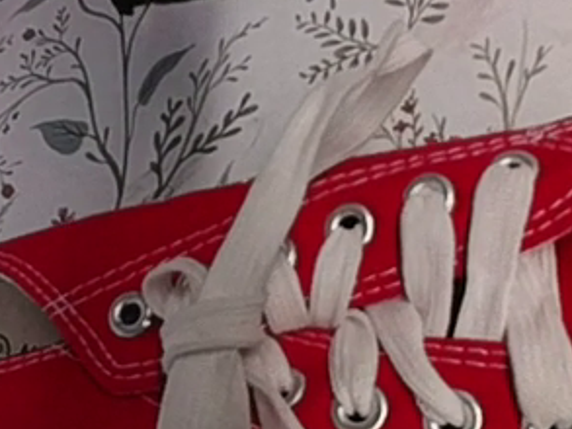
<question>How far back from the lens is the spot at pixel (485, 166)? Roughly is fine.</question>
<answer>Its depth is about 0.12 meters.</answer>
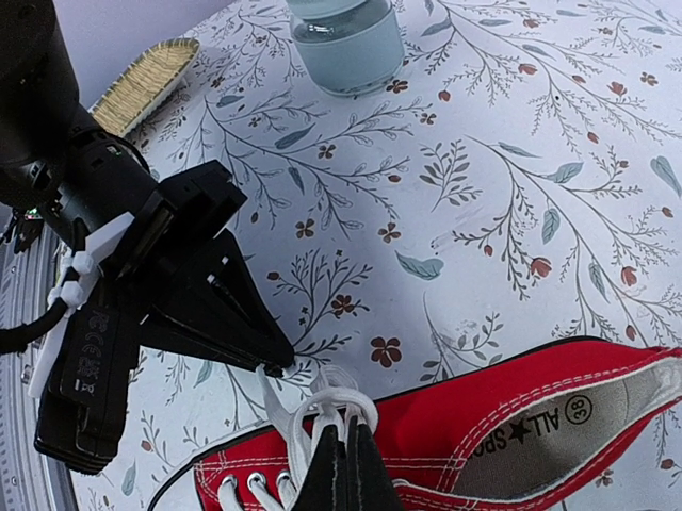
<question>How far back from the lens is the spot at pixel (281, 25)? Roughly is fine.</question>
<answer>Its depth is about 0.37 meters.</answer>
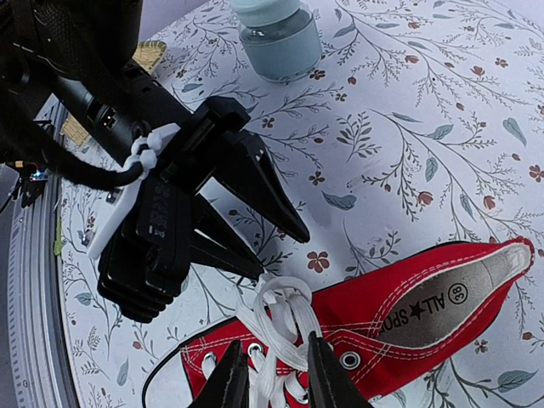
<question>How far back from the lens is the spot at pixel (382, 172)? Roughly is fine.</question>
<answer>Its depth is about 0.22 meters.</answer>
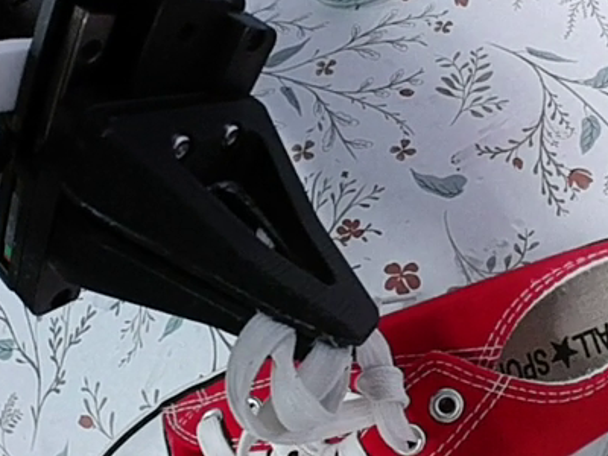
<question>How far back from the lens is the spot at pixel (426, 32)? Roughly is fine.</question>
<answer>Its depth is about 0.29 meters.</answer>
